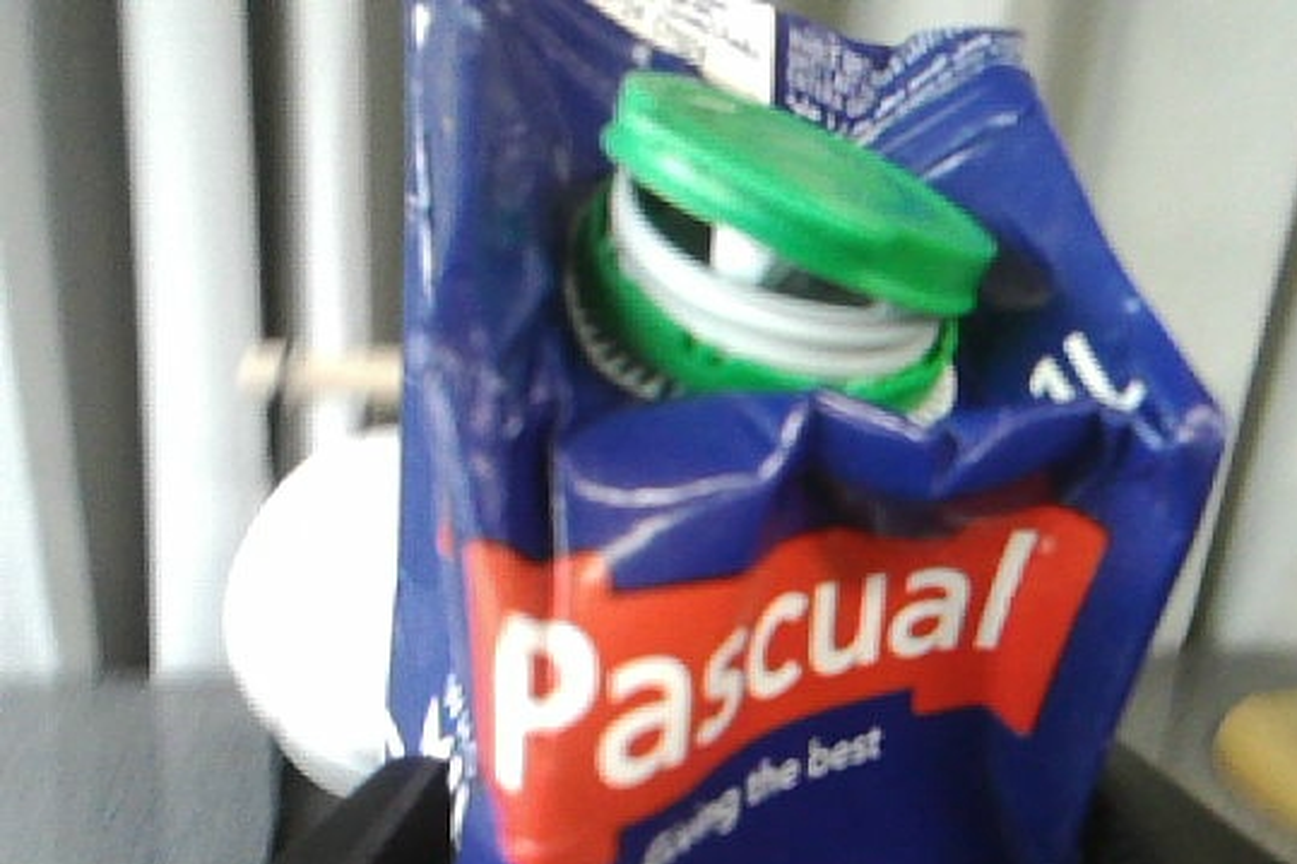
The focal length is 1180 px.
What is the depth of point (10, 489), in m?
0.501
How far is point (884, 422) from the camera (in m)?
0.073
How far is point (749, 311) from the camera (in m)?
0.082
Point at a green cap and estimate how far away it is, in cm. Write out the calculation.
Pixel: (853, 217)
Edge pixels: (616, 103), (980, 278)
Size in the image = sqrt((980 - 616)^2 + (278 - 103)^2) = 404 px
Actual size: about 2.9 cm
Depth = focal length * actual size / size in the image = 1180 * 2.9 / 404 = 8.5 cm
